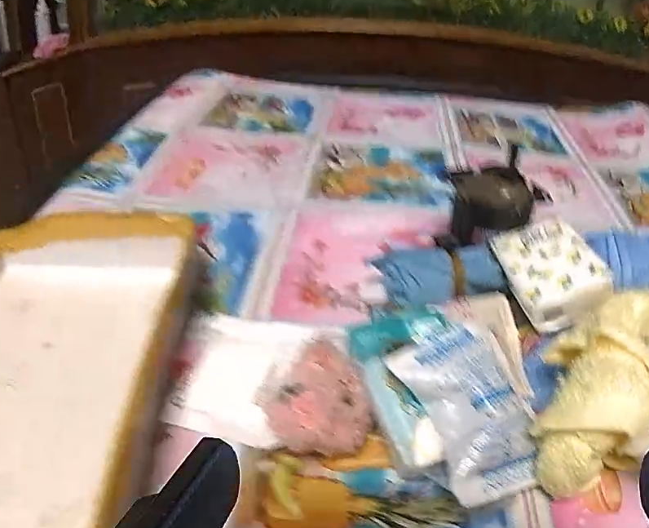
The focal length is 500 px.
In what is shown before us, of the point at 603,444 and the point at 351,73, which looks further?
the point at 351,73

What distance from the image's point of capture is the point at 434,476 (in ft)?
0.72

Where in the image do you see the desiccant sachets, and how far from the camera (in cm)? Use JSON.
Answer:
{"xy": [456, 398], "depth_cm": 21.2}

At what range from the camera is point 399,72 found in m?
1.29

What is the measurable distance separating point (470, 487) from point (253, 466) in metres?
0.10

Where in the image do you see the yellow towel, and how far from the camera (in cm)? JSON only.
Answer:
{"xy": [616, 382], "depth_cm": 18.4}

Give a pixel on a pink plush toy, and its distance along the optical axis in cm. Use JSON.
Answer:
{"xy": [317, 402], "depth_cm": 22.2}

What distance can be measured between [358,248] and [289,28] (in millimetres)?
1070

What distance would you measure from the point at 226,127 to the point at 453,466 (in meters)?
0.47

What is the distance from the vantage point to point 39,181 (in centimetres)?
48.6

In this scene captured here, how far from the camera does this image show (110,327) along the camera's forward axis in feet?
1.00

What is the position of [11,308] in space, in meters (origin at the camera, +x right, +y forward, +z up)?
(-0.235, 0.319, -0.025)

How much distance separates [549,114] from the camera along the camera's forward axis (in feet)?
2.08

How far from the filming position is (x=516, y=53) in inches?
47.72

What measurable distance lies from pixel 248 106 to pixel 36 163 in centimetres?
115.7

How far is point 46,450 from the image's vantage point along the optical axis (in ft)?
0.76

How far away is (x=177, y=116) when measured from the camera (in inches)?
22.58

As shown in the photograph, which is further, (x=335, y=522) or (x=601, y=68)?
(x=601, y=68)

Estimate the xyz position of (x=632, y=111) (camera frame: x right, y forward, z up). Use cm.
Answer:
(43.3, 61.1, 23.7)

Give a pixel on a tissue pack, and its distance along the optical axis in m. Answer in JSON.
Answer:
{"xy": [554, 273], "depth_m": 0.269}

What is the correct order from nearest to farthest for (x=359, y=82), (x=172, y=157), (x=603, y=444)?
(x=603, y=444)
(x=172, y=157)
(x=359, y=82)

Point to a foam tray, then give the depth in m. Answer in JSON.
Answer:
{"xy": [11, 382], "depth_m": 0.267}
